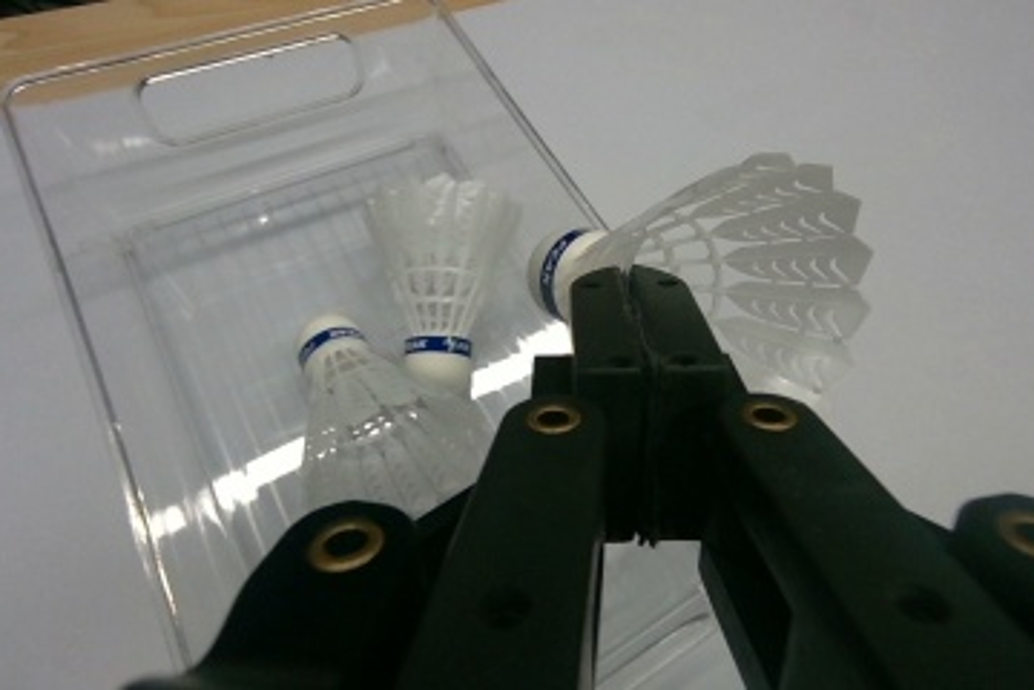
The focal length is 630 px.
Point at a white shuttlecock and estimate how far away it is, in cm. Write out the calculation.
Location: (394, 438)
Edges: (311, 415), (481, 415)
Apparent size = 481 - 311 = 170 px
Actual size ~ 6.2 cm
Distance from the camera = focal length * actual size / apparent size = 630 * 6.2 / 170 = 23.0 cm
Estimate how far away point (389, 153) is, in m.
0.315
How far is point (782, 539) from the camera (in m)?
0.061
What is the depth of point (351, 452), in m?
0.223
